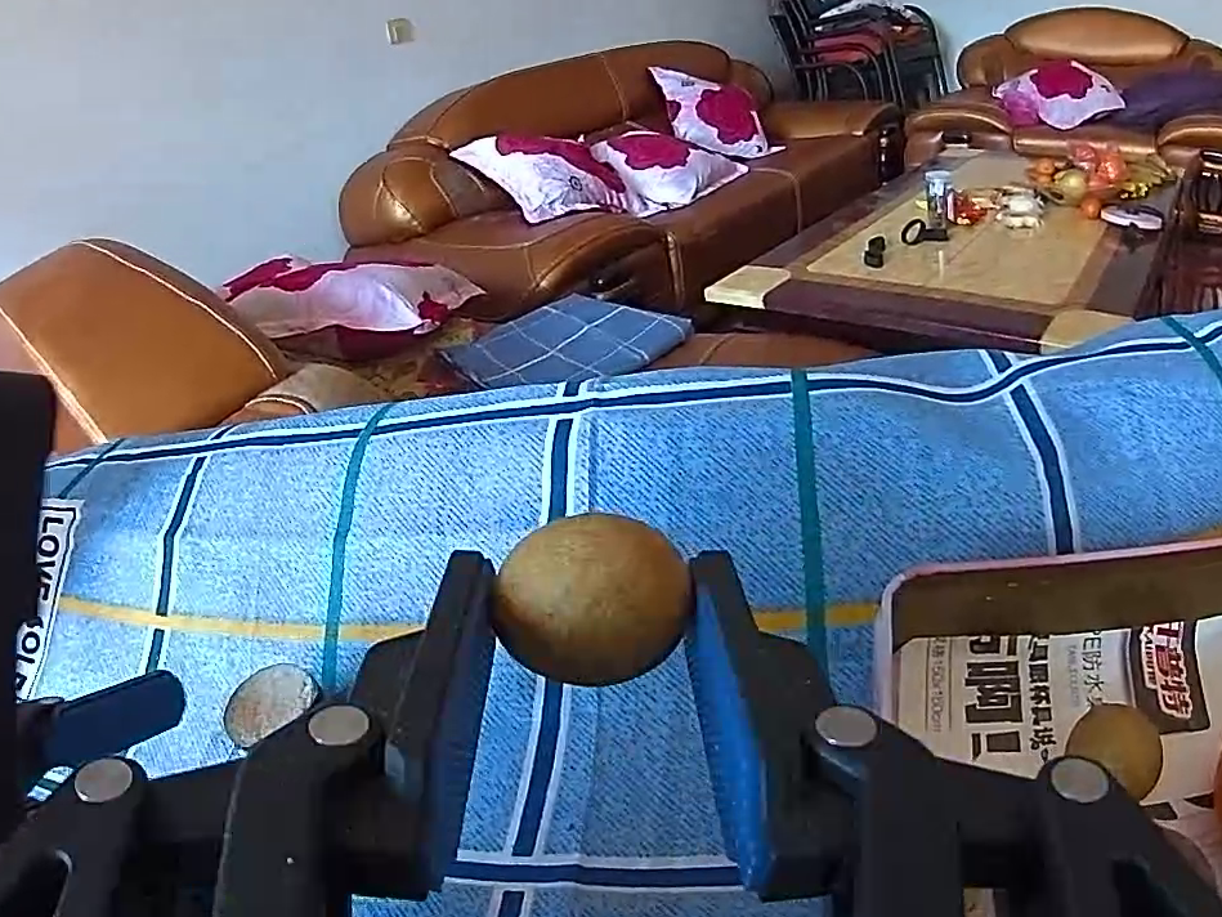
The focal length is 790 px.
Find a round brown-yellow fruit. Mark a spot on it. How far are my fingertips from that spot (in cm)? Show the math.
Where the fingertips would meet: pixel (588, 587), depth ≈ 12.9 cm
Round brown-yellow fruit: pixel (594, 600), depth ≈ 10.5 cm
Forward = object depth - fingertip depth = 10.5 - 12.9 = -2.4 cm
Right of the fingertips ≈ 0.1 cm
Down from the fingertips ≈ -0.5 cm
Straight-line distance = √(forward² + right² + down²) = √((-2.4)² + 0.1² + (-0.5)²) = 2.5 cm
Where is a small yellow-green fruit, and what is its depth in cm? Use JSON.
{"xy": [1115, 748], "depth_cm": 14.0}
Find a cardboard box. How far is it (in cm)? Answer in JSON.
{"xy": [1180, 553], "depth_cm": 16.0}
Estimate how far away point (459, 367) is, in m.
1.33
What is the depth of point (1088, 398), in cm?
22.3
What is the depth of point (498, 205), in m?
2.26
